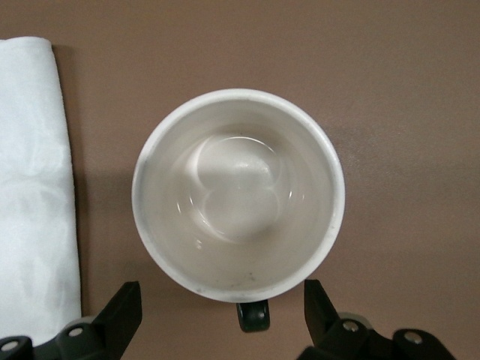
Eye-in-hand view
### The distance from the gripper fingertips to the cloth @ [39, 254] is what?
5.7 in

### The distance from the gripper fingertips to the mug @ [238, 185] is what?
2.9 in

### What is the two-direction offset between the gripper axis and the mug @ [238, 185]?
right by 0.4 in; up by 2.0 in

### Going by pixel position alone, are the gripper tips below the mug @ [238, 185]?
yes

